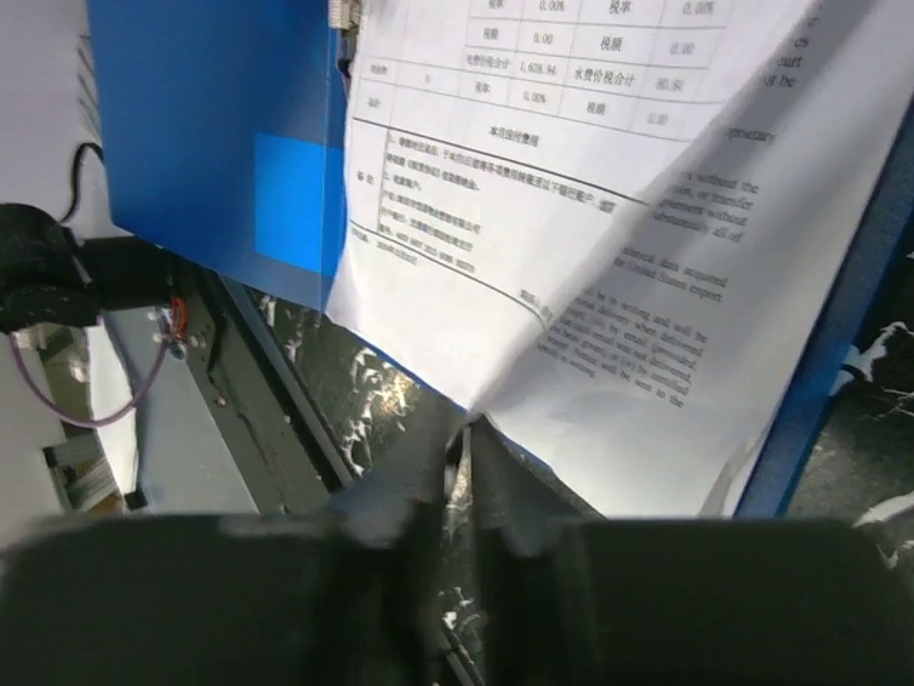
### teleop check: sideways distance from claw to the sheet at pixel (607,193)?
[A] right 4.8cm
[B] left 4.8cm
A

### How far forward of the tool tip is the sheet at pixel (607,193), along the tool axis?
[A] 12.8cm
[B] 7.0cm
B

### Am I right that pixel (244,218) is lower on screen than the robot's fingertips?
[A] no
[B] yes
A

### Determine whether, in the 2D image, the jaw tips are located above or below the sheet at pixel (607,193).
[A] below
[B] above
A

